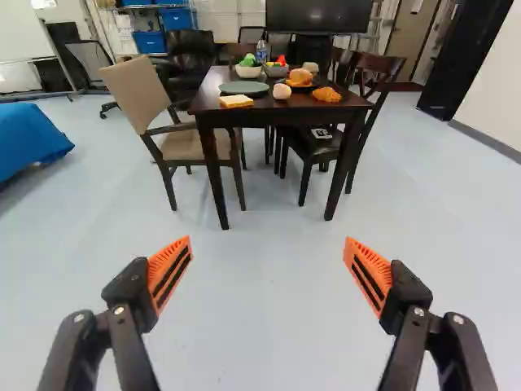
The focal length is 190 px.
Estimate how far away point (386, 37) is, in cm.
398.8
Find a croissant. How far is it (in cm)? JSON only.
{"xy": [327, 95], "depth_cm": 82.5}
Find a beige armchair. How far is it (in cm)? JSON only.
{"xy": [191, 146], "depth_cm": 111.0}
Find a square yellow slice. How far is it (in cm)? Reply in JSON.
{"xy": [237, 101], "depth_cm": 76.7}
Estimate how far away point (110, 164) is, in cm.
178.2
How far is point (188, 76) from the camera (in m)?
2.716
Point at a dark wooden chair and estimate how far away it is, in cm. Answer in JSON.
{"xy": [326, 148], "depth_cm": 116.1}
